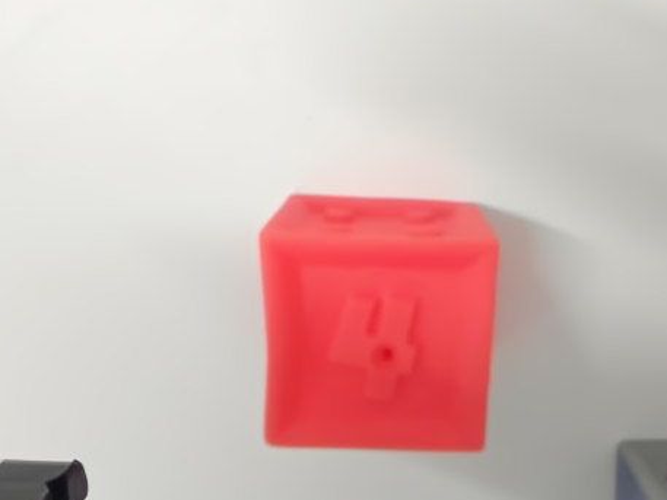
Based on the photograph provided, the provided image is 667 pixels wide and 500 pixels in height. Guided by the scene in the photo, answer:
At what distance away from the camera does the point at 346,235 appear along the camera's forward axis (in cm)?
16.7

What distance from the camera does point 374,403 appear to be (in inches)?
6.88

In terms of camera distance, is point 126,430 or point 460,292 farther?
point 126,430

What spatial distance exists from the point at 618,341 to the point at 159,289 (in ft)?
0.454

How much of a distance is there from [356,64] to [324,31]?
12 millimetres

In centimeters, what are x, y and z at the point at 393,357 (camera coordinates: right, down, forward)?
(1.4, 2.6, 17.3)

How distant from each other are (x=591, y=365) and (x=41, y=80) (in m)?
0.177

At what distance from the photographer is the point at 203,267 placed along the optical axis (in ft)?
0.729

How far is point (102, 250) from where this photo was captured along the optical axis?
223mm

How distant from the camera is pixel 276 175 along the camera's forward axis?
0.214m

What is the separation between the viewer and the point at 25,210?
0.730ft

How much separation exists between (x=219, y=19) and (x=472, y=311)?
0.342 ft

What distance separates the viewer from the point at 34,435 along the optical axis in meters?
0.240

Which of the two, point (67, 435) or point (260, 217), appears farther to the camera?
point (67, 435)

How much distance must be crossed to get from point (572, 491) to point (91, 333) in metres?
0.159

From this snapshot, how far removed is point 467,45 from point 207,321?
0.110 m

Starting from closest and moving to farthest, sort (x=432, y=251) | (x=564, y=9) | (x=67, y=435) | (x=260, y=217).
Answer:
(x=432, y=251) < (x=564, y=9) < (x=260, y=217) < (x=67, y=435)

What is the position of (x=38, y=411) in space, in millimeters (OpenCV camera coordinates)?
(-91, 51, 238)

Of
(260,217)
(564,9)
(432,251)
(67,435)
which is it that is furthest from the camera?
(67,435)

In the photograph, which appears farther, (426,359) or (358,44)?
(358,44)

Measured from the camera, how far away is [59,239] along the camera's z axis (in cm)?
22.4

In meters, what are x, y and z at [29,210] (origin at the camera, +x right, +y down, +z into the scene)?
(-0.086, -0.011, 0.222)

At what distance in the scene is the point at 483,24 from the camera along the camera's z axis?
19.9cm
